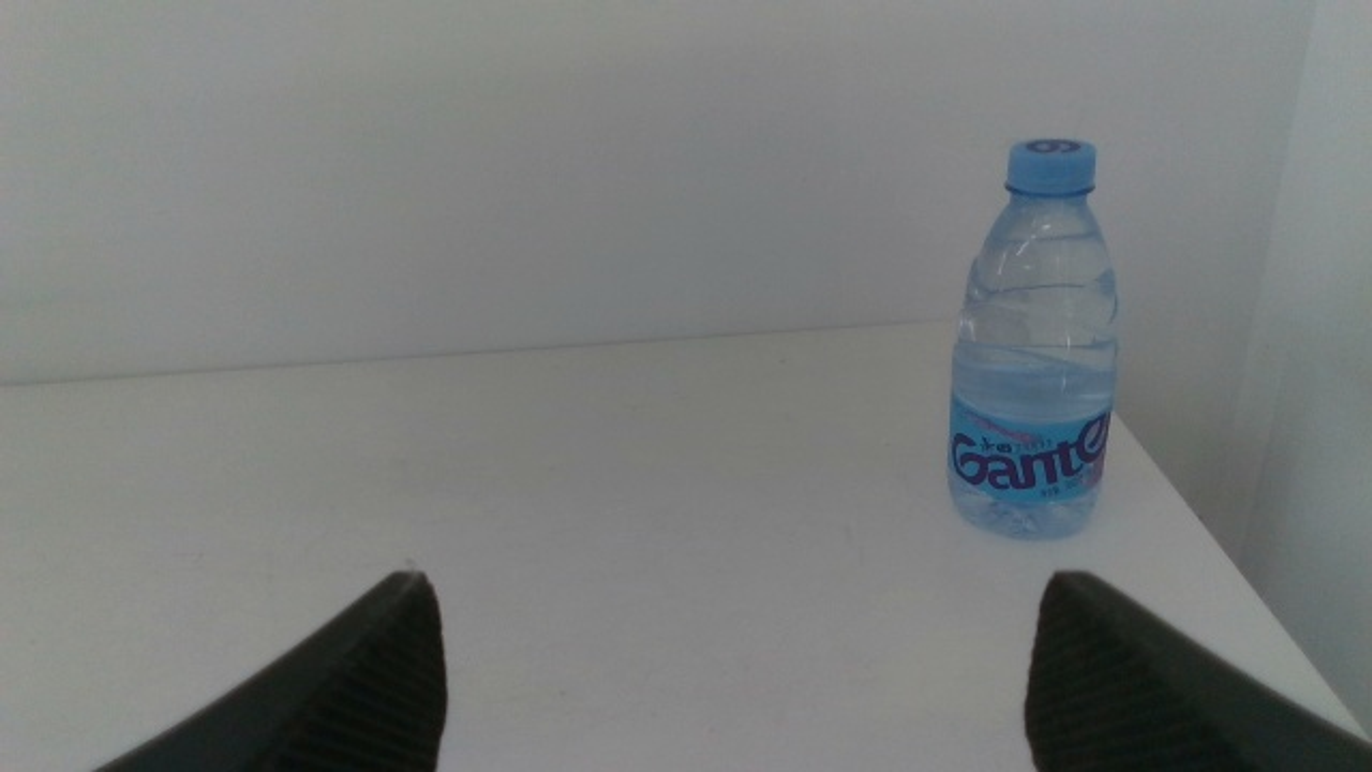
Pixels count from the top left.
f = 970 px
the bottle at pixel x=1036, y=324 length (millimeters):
159
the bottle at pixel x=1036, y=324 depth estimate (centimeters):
37
